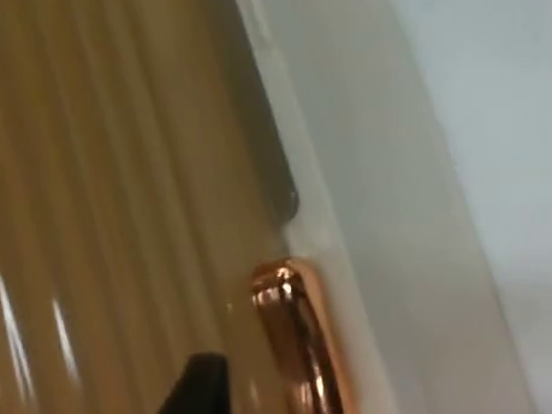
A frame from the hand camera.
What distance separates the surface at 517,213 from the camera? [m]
0.268 metres
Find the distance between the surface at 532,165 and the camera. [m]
0.264 metres
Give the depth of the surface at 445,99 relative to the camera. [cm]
28.2 centimetres
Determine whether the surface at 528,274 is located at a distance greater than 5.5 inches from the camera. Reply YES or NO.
YES
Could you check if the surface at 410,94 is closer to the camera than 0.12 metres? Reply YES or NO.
NO
